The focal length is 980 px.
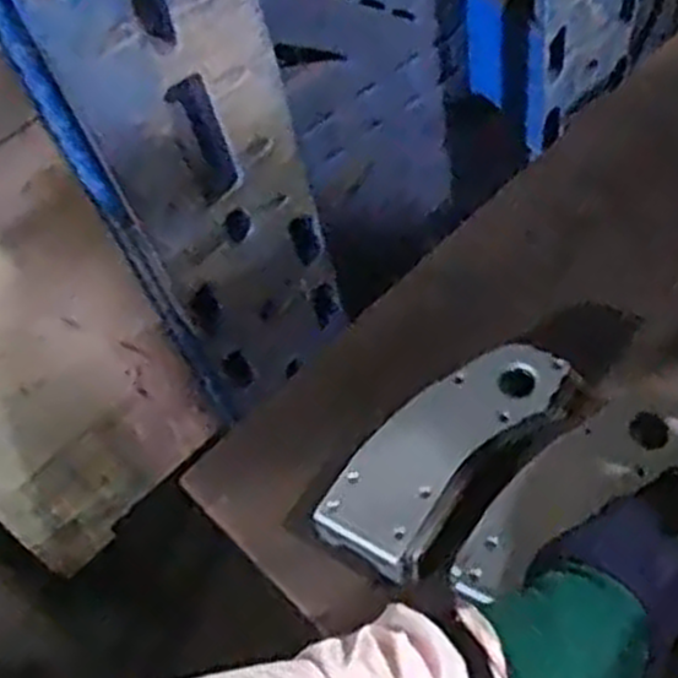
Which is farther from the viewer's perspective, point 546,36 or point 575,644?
point 546,36

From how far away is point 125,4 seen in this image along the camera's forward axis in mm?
596

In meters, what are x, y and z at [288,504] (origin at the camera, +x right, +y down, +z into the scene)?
(-0.031, 0.107, 0.655)

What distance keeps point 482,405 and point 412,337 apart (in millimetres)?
98

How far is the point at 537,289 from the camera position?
2.366 ft

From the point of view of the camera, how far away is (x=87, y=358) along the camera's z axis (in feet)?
3.548

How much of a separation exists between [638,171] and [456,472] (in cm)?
30.8

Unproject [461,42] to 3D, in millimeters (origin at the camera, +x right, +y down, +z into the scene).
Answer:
(131, -318, 1018)

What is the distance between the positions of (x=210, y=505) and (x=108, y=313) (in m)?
0.435

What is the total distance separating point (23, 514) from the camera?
3.963 ft

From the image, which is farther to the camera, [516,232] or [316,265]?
[316,265]

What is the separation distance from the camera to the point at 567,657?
415 millimetres

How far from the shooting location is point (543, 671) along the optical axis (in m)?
0.415

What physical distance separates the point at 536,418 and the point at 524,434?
1.3cm

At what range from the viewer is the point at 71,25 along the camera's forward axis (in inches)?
23.04

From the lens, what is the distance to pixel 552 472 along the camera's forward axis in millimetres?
604

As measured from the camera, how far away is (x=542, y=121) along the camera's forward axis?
39.08 inches

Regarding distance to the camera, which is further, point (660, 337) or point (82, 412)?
point (82, 412)

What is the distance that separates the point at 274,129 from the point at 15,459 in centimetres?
56.6

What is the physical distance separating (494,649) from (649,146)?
0.489m

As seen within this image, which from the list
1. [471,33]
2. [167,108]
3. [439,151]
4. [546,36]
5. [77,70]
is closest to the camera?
[77,70]

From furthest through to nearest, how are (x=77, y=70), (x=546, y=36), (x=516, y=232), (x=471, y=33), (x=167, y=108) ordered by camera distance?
(x=471, y=33)
(x=546, y=36)
(x=516, y=232)
(x=167, y=108)
(x=77, y=70)

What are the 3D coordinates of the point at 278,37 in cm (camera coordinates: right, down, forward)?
(-5.3, -26.7, 85.6)
